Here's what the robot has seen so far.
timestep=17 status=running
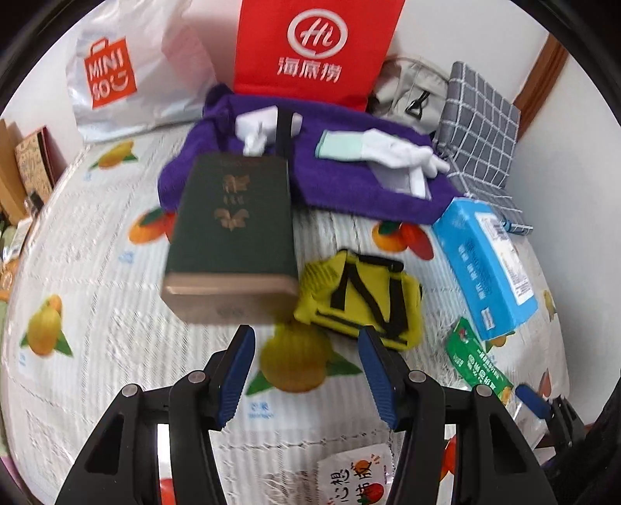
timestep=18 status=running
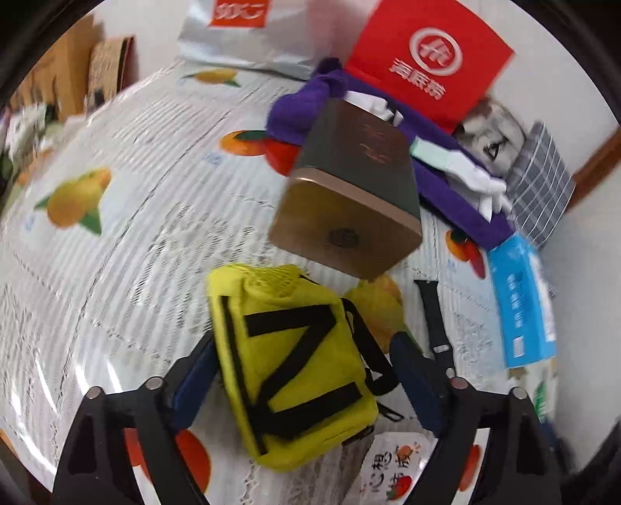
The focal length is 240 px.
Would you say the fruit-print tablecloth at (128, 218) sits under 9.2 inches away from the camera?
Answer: Yes.
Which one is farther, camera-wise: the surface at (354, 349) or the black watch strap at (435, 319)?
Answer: Comparing the black watch strap at (435, 319) and the surface at (354, 349), the more distant object is the black watch strap at (435, 319).
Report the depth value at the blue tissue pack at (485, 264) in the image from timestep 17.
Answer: The estimated depth of the blue tissue pack at (485, 264) in the image from timestep 17 from the camera is 8 inches.
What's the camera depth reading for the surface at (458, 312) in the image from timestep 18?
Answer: Relative to the camera, the surface at (458, 312) in the image from timestep 18 sits at a depth of 8 inches.
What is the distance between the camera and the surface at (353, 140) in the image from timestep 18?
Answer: Seen from the camera, the surface at (353, 140) in the image from timestep 18 lies at a depth of 5 inches.
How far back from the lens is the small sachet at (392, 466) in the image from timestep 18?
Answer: In camera coordinates, the small sachet at (392, 466) in the image from timestep 18 has a depth of 4 inches.
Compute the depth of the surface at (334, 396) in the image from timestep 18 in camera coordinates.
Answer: Relative to the camera, the surface at (334, 396) in the image from timestep 18 sits at a depth of 4 inches.
